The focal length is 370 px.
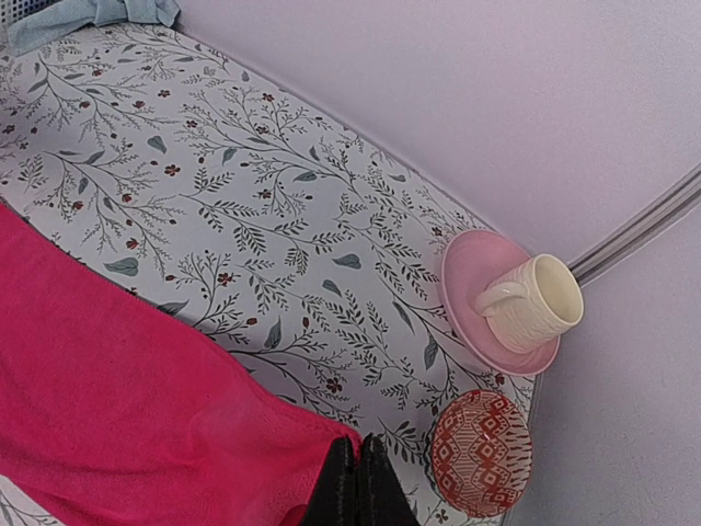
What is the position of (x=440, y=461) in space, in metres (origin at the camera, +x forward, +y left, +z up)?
(0.303, -0.081, -0.185)

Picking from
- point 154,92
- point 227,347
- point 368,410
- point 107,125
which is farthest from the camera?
point 154,92

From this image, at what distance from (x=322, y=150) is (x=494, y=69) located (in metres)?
0.243

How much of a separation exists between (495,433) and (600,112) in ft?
1.278

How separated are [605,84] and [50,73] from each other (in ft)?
2.366

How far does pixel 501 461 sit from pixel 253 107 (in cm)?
51.1

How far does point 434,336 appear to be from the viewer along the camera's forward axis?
0.388 m

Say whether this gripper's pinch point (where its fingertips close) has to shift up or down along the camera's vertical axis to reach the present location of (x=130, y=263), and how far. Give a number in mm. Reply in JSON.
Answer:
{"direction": "up", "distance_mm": 50}

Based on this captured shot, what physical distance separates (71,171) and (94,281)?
0.140 m

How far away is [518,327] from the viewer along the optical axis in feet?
1.254

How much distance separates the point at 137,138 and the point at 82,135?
0.230ft

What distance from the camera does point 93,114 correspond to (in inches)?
14.01

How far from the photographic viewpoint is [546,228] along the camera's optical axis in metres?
0.512

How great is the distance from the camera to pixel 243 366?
0.296 meters

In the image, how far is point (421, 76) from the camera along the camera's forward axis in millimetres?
441

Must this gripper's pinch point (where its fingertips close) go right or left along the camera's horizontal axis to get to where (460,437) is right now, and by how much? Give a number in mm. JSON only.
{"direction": "right", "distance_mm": 103}

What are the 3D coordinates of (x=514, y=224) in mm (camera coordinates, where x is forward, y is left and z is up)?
(534, -248, 56)

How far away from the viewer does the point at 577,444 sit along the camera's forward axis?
1.109 feet

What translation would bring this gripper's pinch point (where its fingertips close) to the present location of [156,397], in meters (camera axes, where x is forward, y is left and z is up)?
(0.157, 0.154, -0.054)

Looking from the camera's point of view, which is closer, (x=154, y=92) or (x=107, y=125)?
(x=107, y=125)

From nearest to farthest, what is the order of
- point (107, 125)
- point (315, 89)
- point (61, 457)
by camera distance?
point (61, 457) < point (107, 125) < point (315, 89)

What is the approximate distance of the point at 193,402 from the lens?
0.840ft

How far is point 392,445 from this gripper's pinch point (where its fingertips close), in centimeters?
24.6

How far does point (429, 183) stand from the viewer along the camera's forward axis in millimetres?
548

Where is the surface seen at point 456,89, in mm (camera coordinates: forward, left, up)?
(433, -133, 219)

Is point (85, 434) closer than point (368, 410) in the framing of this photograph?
Yes

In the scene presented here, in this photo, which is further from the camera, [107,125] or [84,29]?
[84,29]
